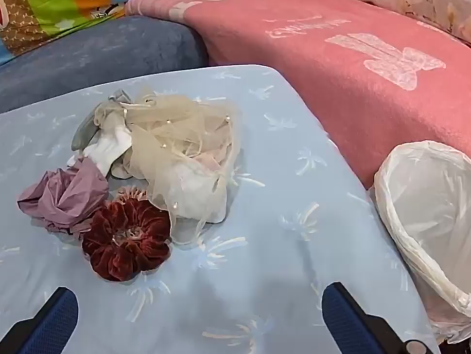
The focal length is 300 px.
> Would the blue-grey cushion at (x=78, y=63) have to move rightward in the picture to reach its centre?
yes
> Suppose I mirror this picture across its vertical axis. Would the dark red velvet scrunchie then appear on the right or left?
right
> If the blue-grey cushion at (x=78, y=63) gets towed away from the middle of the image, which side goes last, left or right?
right
